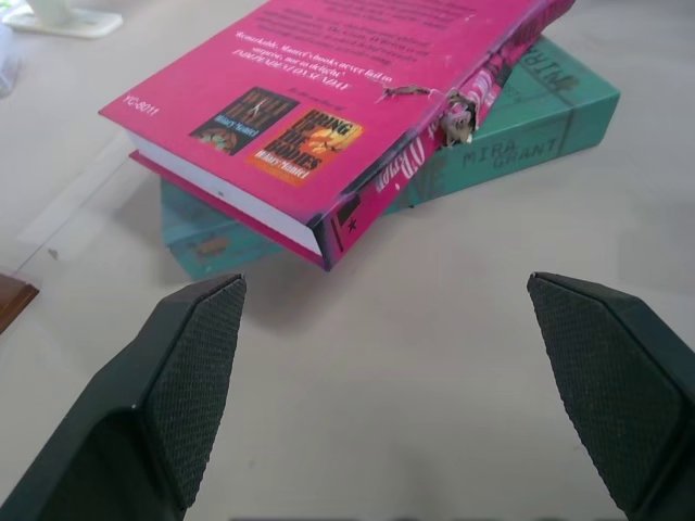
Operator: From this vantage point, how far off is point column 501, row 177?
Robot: ~212 millimeters
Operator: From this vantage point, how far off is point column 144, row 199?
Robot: ~246 millimeters
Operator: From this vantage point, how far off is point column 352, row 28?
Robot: ~226 millimeters
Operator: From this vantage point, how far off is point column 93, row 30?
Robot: ~386 millimeters
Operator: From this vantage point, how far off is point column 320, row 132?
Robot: ~176 millimeters
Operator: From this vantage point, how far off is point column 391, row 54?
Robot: ~206 millimeters
